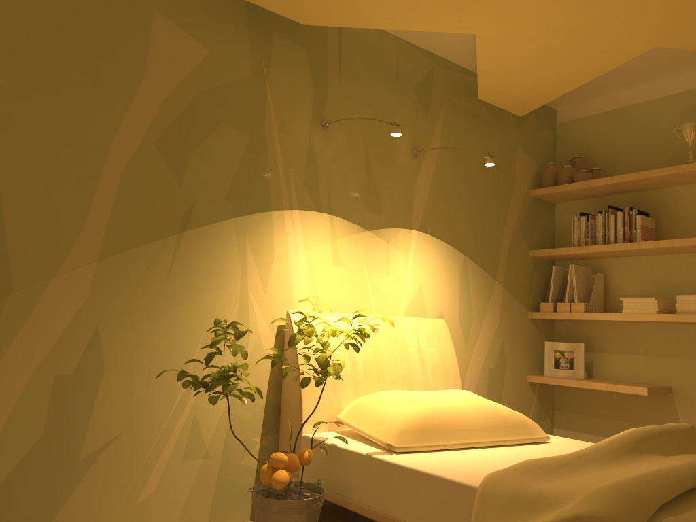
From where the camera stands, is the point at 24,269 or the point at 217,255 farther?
the point at 217,255

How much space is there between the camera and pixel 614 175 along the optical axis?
3836 millimetres

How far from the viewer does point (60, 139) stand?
215 centimetres

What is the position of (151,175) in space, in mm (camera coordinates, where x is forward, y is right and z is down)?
(2354, -766, -333)

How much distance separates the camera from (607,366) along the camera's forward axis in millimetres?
3745

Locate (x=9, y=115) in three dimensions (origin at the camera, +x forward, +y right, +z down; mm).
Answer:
(2052, -1151, -494)

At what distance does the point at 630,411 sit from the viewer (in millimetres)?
3609

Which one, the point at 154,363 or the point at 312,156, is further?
the point at 312,156

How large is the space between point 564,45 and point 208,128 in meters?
1.65

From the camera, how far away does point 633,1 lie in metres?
2.37

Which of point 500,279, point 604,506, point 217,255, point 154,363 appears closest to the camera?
point 604,506

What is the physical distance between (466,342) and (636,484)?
2011 mm

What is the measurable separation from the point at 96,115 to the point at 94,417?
3.62 ft

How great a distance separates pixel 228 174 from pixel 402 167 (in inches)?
41.1

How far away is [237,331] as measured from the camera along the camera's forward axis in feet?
6.05

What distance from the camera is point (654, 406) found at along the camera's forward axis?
350cm

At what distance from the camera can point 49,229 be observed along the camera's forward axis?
2.11m

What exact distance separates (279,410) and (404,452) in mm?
684

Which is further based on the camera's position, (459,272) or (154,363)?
(459,272)

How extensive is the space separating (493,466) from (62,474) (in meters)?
1.48

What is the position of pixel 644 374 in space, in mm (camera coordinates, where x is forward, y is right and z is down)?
(3567, 1752, 674)

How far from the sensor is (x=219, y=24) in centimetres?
258

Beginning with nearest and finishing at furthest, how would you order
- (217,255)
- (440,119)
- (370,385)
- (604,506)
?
(604,506), (217,255), (370,385), (440,119)
